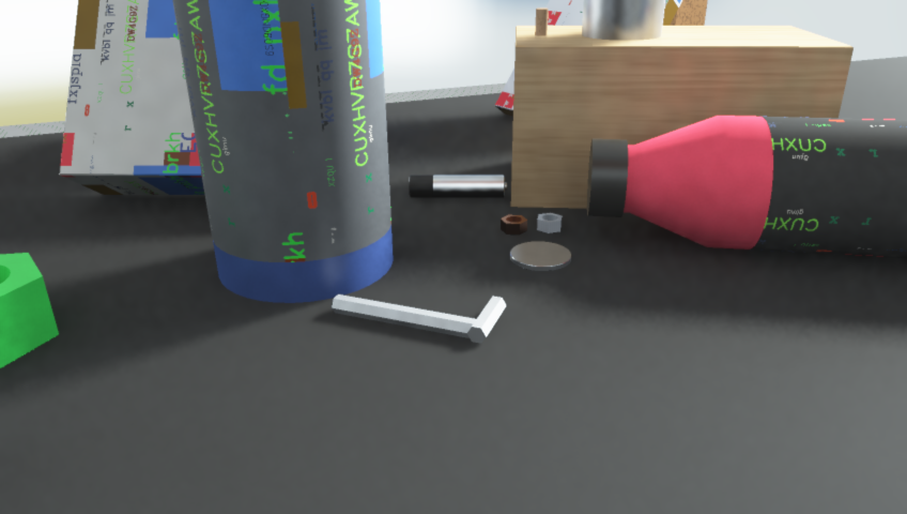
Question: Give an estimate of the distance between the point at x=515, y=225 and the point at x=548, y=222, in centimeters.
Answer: 1.4 cm

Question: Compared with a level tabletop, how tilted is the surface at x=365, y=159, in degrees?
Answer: 90 degrees

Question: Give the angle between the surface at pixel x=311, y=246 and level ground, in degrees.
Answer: 90 degrees

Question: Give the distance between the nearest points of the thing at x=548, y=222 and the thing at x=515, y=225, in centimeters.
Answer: 0.4 cm

